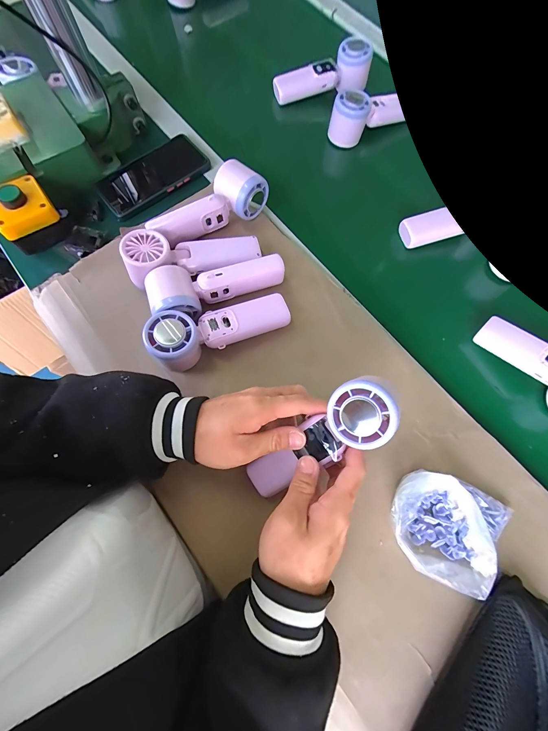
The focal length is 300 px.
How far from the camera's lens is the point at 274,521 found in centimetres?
23.1

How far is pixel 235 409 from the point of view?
0.846 ft

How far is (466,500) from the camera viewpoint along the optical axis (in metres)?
0.295

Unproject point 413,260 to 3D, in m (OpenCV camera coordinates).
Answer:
(0.217, -0.163, 0.459)

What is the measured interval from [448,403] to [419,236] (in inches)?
9.30

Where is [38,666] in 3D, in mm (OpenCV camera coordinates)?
(-123, 157, 154)

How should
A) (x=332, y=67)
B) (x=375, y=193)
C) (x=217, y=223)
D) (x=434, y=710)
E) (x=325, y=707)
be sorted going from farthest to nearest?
(x=375, y=193)
(x=332, y=67)
(x=217, y=223)
(x=434, y=710)
(x=325, y=707)

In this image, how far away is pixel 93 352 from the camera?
424 mm

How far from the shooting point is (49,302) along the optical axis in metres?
0.389

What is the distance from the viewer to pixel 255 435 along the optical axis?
26.1cm

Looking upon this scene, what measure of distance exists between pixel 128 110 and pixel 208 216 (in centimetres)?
23.6

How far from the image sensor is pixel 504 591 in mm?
283

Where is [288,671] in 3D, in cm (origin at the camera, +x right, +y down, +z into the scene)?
(1.0, 20.2, 19.5)

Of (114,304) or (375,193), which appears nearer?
(114,304)

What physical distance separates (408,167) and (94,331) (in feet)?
2.048

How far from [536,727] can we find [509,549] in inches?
5.09

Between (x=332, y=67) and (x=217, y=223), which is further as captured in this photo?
(x=332, y=67)

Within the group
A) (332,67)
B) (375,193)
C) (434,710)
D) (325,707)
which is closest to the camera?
(325,707)

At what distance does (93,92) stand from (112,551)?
1.791ft

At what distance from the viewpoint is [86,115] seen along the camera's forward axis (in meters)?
0.405

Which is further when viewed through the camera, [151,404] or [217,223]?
[217,223]

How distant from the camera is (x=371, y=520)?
317 mm

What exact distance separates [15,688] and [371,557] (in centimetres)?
28.1
